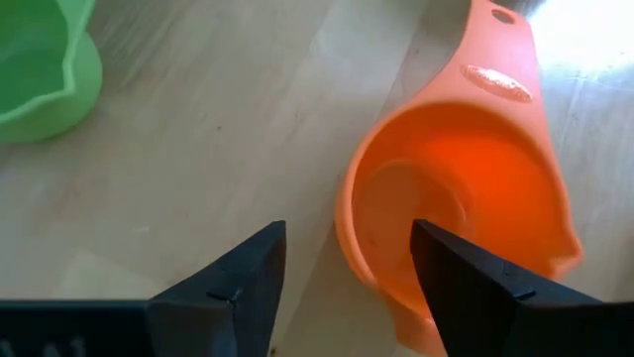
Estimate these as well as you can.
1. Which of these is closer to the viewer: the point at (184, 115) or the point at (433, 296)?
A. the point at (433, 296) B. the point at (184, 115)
A. the point at (433, 296)
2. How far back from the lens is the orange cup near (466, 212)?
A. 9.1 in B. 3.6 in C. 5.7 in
C. 5.7 in
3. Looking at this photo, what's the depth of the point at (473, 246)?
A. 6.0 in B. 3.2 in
B. 3.2 in
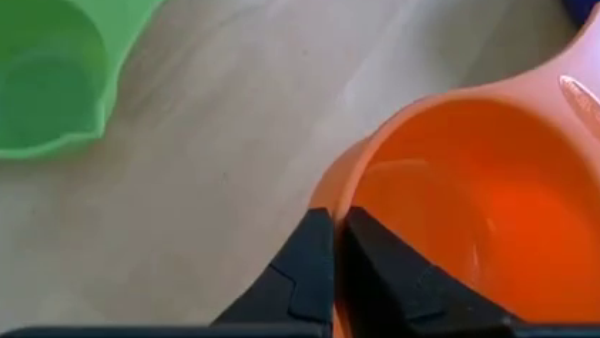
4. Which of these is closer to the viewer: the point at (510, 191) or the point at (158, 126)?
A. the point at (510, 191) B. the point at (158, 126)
A. the point at (510, 191)
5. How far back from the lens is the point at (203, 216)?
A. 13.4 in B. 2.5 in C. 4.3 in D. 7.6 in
D. 7.6 in
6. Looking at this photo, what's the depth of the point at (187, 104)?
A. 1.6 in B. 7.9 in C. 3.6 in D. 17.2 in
B. 7.9 in
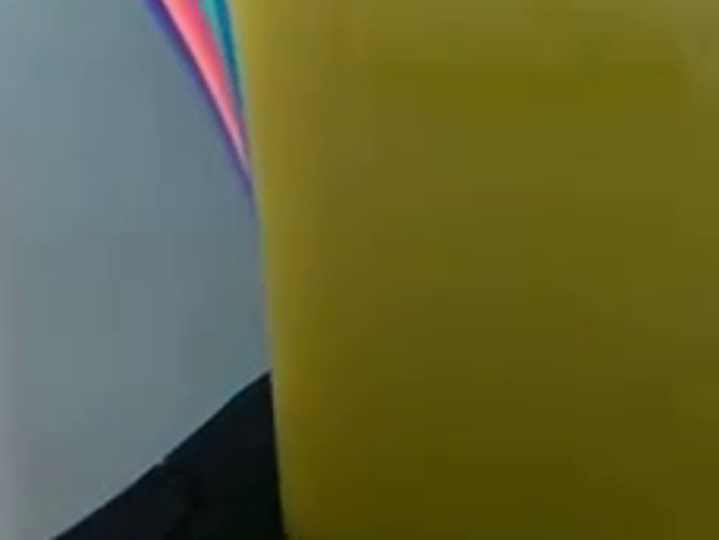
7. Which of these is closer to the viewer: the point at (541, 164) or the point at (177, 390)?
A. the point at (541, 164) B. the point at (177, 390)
A. the point at (541, 164)
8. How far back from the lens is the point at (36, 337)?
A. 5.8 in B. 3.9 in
A. 5.8 in
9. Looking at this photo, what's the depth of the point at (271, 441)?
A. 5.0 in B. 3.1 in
B. 3.1 in
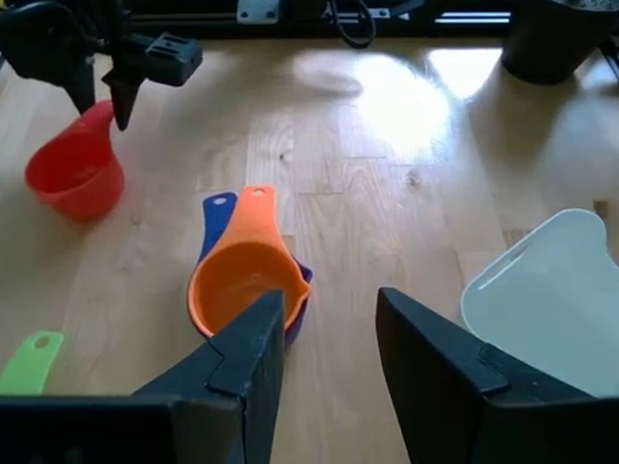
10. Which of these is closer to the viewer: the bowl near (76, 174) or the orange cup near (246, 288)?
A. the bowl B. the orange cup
B. the orange cup
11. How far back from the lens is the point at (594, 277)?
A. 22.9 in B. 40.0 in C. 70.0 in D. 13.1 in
D. 13.1 in
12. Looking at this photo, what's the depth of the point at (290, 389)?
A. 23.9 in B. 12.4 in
B. 12.4 in
